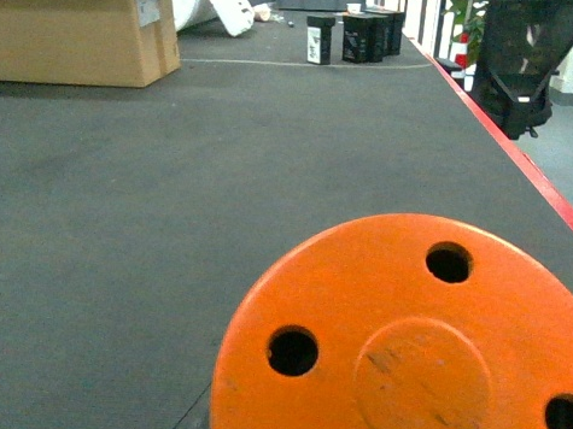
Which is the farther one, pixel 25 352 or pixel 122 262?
pixel 122 262

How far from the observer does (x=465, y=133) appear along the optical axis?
0.932 metres

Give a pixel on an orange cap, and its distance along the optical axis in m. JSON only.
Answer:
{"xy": [426, 378], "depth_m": 0.069}

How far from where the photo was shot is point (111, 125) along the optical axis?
3.092 ft

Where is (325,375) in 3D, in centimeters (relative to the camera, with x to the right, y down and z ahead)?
(0.6, 2.4, 7.1)

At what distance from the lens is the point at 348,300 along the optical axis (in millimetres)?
76

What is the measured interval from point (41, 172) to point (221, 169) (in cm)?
26.7

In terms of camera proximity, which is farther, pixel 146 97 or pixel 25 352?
pixel 146 97

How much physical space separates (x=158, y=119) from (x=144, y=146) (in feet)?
0.485

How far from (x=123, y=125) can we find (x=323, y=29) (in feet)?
2.409

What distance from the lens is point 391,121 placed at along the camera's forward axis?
3.236 ft

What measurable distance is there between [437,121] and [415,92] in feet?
0.753

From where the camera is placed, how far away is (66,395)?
0.362 meters

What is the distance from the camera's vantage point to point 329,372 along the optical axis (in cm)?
7.1

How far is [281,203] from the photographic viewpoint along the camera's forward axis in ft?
2.157

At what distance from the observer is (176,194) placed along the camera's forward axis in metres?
0.678

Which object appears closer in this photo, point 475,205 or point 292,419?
point 292,419

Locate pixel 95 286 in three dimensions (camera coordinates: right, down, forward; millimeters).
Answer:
(-188, 72, 484)
